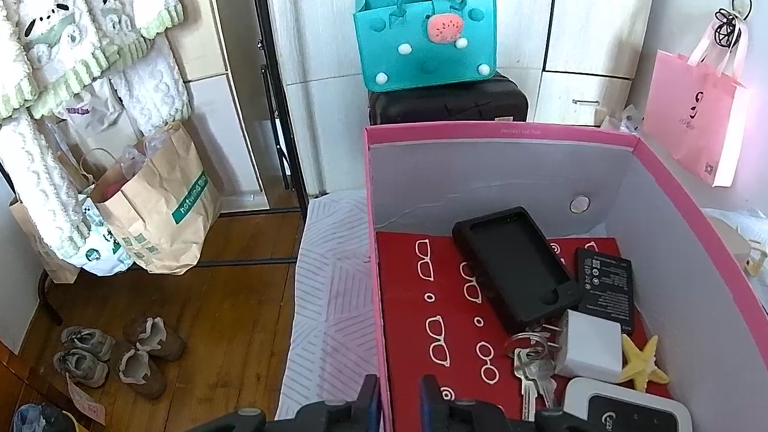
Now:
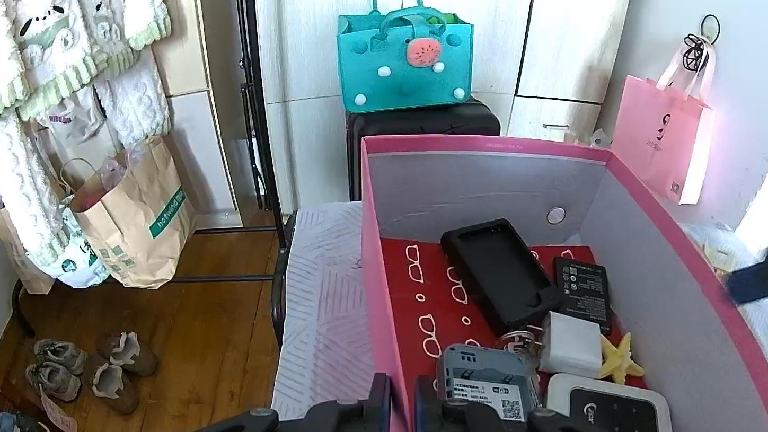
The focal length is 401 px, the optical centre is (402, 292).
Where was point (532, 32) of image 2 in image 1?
[558, 4]
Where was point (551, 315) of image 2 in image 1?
[569, 313]
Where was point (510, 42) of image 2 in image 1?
[535, 16]
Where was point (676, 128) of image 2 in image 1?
[709, 106]
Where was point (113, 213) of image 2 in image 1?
[134, 201]
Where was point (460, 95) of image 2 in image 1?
[485, 71]
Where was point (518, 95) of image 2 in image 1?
[546, 70]
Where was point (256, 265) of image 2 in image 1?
[283, 246]
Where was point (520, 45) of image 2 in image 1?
[546, 19]
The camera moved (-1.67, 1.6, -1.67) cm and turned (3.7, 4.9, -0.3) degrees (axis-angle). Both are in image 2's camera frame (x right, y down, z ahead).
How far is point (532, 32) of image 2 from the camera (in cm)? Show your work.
In image 1: (558, 4)
Lens distortion: too large to triangulate
Depth ≈ 89.6 cm
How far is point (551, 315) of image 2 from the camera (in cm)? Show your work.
In image 1: (569, 313)
Lens distortion: too large to triangulate
Depth ≈ 26.8 cm
